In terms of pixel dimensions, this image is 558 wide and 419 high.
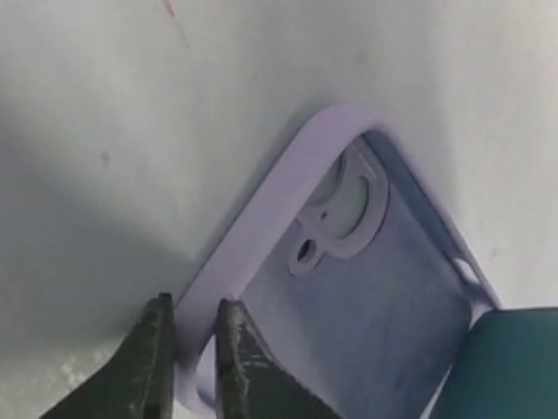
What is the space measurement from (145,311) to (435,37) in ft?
0.339

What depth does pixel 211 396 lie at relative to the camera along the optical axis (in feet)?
0.540

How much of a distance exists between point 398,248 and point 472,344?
0.060 m

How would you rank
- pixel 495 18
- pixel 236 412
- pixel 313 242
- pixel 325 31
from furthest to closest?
1. pixel 495 18
2. pixel 313 242
3. pixel 325 31
4. pixel 236 412

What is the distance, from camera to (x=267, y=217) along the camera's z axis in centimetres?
15.8

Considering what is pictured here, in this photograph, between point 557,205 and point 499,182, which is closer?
point 499,182

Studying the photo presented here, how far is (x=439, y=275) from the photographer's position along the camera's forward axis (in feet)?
0.758

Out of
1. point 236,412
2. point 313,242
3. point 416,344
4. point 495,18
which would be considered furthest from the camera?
point 416,344

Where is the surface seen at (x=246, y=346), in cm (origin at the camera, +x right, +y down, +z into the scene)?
(-0.5, 2.1, 11.4)

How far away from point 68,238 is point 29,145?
0.063ft

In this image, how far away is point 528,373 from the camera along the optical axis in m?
0.221

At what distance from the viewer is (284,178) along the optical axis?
0.527 feet

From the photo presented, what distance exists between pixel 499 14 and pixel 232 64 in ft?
0.321

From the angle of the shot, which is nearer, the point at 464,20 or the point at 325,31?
the point at 325,31

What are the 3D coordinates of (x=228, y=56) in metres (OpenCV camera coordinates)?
(-0.010, -0.028, 0.140)

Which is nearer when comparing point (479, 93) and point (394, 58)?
point (394, 58)

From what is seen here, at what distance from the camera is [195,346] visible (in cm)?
15.3

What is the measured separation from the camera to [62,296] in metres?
0.130

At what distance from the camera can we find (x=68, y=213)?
0.125 metres

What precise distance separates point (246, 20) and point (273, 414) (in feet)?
0.260

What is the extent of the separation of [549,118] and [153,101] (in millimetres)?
169

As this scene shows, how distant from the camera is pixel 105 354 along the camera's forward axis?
0.143 meters

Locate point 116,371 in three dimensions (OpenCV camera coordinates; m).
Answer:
(-0.022, 0.022, 0.101)
